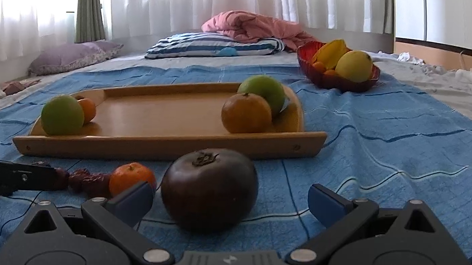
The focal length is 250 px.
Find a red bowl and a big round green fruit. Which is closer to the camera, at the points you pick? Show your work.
Red bowl: at (305, 52), depth ≈ 62.6 cm
Big round green fruit: at (263, 85), depth ≈ 30.3 cm
Compare the depths: 30.3 < 62.6
Closer to the camera: big round green fruit
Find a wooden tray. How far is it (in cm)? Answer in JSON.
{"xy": [150, 122], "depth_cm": 33.6}
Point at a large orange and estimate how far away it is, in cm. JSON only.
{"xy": [131, 173], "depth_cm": 17.3}
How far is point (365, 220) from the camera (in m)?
0.07
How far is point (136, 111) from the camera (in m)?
0.38
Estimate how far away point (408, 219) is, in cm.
6.5
